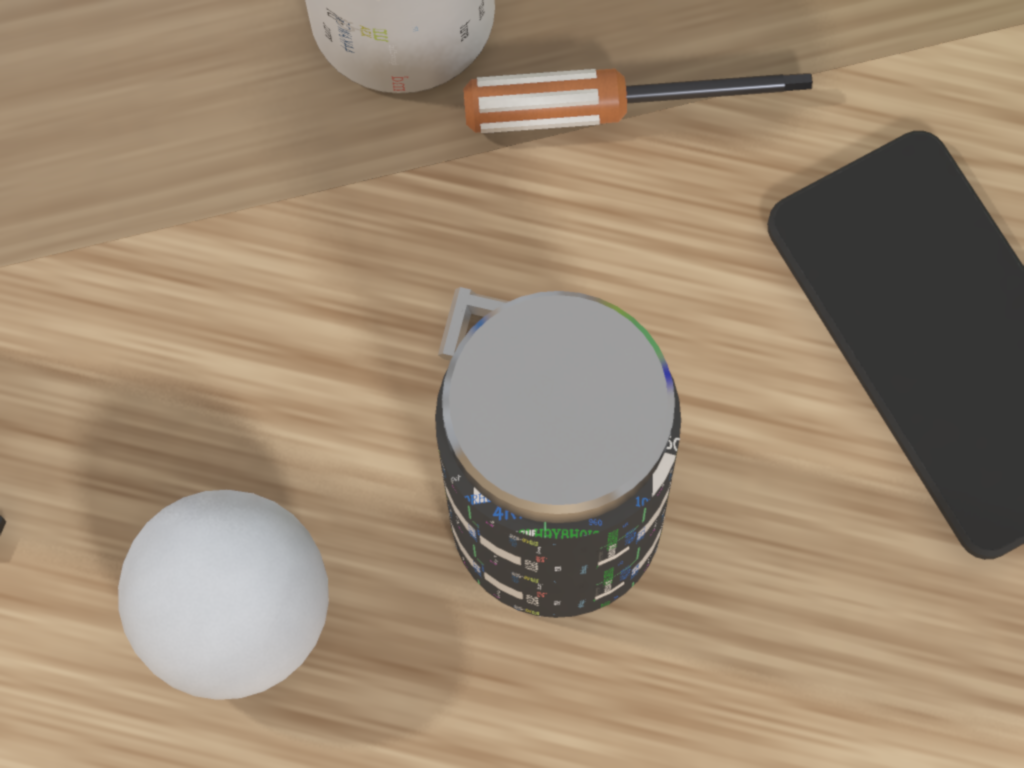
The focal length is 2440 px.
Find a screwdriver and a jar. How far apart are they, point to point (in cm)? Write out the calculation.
Screwdriver: pixel (593, 97), depth ≈ 84.1 cm
Jar: pixel (557, 451), depth ≈ 68.0 cm
Gap across the image ≈ 11.9 cm
Depth gap = 84.1 − 68.0 = 16.1 cm
Total distance = √(gap across the image² + depth gap²) = √(11.9² + 16.1²) = 20.0 cm
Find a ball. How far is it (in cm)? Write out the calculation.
Pixel: (223, 594)
Opposite edges: (145, 664), (301, 525)
Apparent span = √((301 − 145)² + (664 − 525)²) = 209 px
Real span ≈ 6.5 cm
Depth = focal length × real span / apparent span = 2440 × 6.5 / 209 = 75.9 cm
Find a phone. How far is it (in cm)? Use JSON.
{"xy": [923, 322], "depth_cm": 82.8}
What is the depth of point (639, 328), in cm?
69.0
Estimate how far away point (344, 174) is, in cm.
85.5
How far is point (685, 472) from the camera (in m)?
0.823
